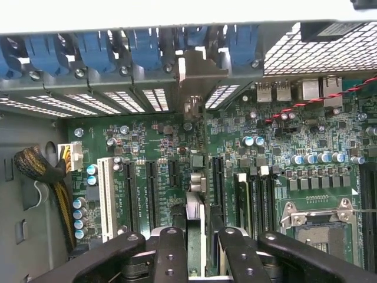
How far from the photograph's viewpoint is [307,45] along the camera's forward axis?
129mm

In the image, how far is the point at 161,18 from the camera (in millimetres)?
66

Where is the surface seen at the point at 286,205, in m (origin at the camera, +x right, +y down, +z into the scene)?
(0.094, 0.059, 0.220)

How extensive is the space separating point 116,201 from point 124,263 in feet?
0.419

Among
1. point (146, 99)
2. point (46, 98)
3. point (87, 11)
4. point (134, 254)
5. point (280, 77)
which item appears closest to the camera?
point (87, 11)

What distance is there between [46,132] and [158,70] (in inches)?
5.24

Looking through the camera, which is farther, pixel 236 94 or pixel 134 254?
pixel 236 94

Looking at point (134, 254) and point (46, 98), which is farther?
point (46, 98)

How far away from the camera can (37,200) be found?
17.1cm

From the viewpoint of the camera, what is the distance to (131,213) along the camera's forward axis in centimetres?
21.3

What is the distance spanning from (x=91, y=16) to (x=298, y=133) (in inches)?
8.10

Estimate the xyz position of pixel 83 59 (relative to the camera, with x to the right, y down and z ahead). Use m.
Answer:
(-0.043, -0.035, 0.095)

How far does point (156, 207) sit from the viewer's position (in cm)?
21.4

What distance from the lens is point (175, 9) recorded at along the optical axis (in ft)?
0.218

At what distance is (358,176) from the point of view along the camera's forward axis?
22.4 centimetres

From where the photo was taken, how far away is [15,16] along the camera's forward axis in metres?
0.065

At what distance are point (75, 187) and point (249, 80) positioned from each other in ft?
0.588

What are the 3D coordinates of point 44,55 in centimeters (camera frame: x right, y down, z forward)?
(-5.8, -3.6, 9.2)

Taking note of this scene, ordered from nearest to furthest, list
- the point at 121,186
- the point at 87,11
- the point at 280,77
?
the point at 87,11, the point at 280,77, the point at 121,186

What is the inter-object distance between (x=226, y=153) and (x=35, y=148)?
0.153 m

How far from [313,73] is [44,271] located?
262 mm

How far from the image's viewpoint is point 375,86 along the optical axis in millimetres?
205

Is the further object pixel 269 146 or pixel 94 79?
pixel 269 146
